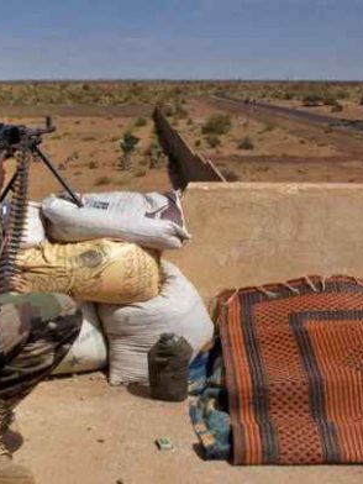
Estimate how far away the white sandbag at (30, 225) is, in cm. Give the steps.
Edges: (29, 200), (29, 246)
True size ~ 24.9 cm
Apparent size = 246 - 200 = 46 px
Focal length ~ 880 px
Depth = focal length * true size / apparent size = 880 * 24.9 / 46 = 476.3 cm
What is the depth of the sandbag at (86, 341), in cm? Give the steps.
Edges: (89, 303), (57, 376)
True size ~ 42.6 cm
Apparent size = sqrt((89 - 57)**2 + (376 - 303)**2) = 80 px
Depth = focal length * true size / apparent size = 880 * 42.6 / 80 = 468.6 cm
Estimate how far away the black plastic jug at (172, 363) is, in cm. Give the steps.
Edges: (172, 333), (164, 401)
True size ~ 34.0 cm
Apparent size = sqrt((172 - 164)**2 + (401 - 333)**2) = 68 px
Depth = focal length * true size / apparent size = 880 * 34.0 / 68 = 440.0 cm
